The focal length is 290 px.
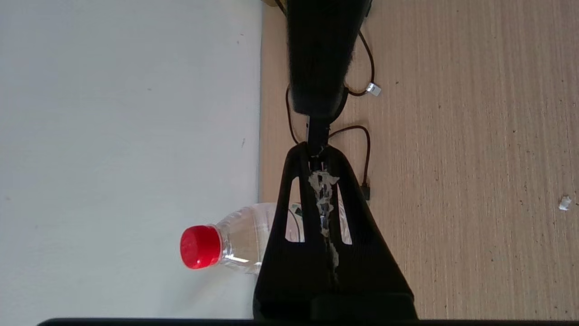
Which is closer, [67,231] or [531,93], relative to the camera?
[531,93]

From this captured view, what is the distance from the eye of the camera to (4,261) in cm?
30.4

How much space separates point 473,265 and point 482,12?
0.26 metres

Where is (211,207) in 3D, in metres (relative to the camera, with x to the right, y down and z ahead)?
(-0.125, 0.065, 0.466)

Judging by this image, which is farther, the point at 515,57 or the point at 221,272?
the point at 221,272

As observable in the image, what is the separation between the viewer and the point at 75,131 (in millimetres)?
355

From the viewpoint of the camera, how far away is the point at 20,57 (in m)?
0.33

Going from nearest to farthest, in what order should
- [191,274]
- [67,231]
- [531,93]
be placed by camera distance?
[531,93] → [67,231] → [191,274]

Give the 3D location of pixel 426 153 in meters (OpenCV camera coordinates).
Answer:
(0.157, -0.015, 0.332)

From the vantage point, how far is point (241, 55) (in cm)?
53.4

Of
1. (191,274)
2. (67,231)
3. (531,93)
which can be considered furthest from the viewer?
(191,274)

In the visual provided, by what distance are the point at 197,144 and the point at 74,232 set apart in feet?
0.65

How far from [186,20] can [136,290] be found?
0.41m

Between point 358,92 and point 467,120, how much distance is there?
14.7 cm

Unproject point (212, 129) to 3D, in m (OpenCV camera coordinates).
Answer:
(-0.126, -0.062, 0.482)

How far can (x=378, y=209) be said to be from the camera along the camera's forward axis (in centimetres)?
36.6

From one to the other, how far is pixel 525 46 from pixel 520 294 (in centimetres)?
23.1

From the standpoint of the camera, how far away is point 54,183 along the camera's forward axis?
33.7cm

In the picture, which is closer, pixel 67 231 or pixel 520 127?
pixel 520 127

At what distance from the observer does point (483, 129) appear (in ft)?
0.97

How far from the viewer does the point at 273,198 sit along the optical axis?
51.1cm

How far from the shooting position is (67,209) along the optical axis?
34.3 cm

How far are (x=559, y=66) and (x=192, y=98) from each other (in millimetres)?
445
